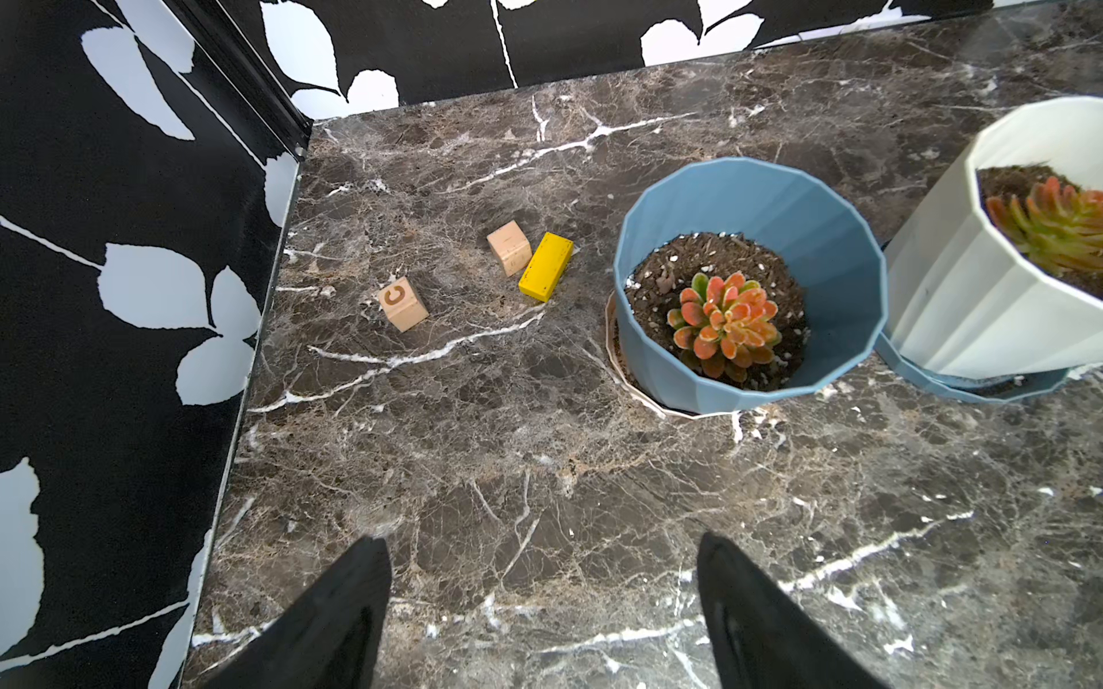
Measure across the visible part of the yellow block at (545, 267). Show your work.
Actual span ≈ 6.1 cm
Opposite edges: (531, 295), (561, 237)
Apparent span = sqrt((561 - 531)^2 + (295 - 237)^2) = 65 px
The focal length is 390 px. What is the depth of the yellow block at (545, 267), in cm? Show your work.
Distance = focal length * actual span / apparent span = 390 * 6.1 / 65 = 36.6 cm
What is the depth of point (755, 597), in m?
0.075
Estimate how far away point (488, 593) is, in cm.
27.4
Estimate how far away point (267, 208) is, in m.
0.470
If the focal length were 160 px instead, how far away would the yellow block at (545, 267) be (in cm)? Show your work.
Distance = focal length * actual span / apparent span = 160 * 6.1 / 65 = 15.0 cm
